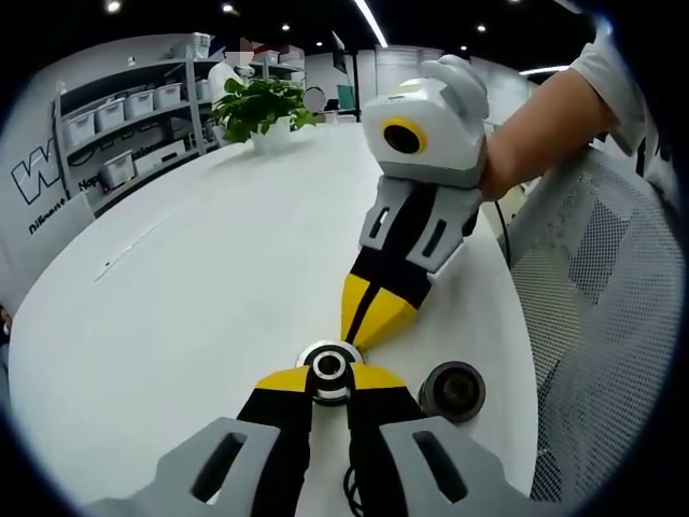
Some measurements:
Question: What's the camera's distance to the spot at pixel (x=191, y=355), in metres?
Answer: Roughly 0.145 m

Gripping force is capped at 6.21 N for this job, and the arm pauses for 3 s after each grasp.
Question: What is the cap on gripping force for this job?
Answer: The gripping force is capped at 6.21 N.

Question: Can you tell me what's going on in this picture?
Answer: Two yellow-tipped grippers, one with a person's arm behind it, are working with round metal parts on a white table in a room with storage shelves.

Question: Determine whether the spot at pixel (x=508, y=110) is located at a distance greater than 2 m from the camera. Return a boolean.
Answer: True

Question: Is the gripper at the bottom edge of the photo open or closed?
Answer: Mostly closed, around a round part

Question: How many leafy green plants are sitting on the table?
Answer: There is one leafy green plant on the table.

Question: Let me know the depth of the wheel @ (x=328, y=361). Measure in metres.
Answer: Roughly 0.128 m

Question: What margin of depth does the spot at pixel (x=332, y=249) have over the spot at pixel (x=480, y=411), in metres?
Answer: Roughly 0.142 m

